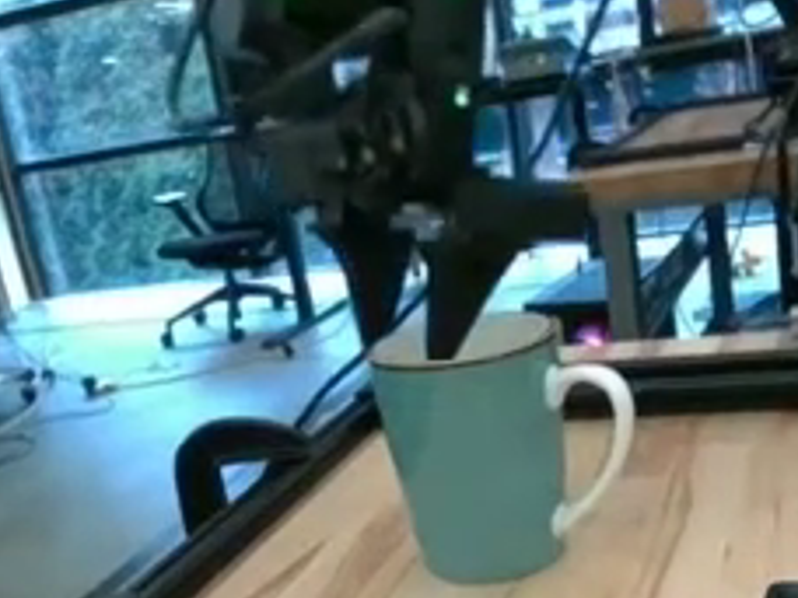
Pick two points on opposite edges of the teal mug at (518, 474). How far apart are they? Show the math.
Actual span ≈ 13.1 cm
Edges: (487, 316), (538, 570)
Span in the image = √((538 − 487)² + (570 − 316)²) = 259 px
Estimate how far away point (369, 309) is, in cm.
60.2
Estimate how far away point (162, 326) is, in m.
5.304
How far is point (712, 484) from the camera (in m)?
0.627
